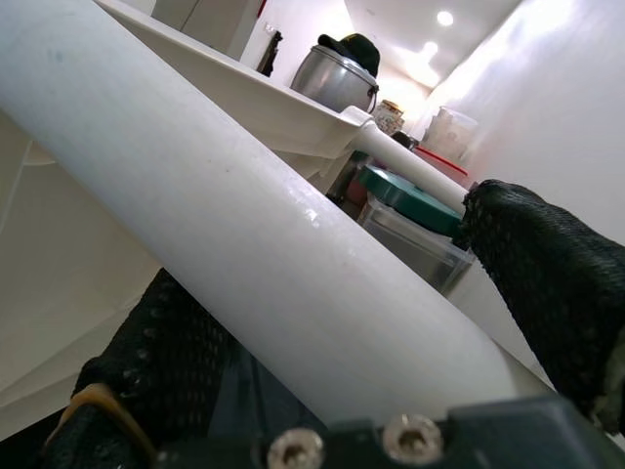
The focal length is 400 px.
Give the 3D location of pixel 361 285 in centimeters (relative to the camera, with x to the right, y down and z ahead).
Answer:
(0.8, 0.9, 6.5)

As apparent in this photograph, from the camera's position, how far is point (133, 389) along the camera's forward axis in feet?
0.186

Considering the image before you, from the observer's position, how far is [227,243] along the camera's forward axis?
0.065m

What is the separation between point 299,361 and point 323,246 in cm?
2.0

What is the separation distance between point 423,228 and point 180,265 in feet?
2.767

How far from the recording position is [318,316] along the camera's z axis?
0.063 meters

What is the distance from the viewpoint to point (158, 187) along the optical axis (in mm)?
67

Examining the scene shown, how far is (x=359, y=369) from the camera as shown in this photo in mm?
63

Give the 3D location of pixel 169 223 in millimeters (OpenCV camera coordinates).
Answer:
(-25, -1, 67)

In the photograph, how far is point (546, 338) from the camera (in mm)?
67

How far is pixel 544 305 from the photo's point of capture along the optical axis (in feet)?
0.219

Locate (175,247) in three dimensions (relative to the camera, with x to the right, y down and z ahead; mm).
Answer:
(-24, 3, 68)

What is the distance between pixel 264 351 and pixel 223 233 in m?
0.022

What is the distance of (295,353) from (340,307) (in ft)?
0.037

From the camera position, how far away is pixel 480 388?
66 millimetres

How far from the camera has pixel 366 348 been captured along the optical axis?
6.3 centimetres
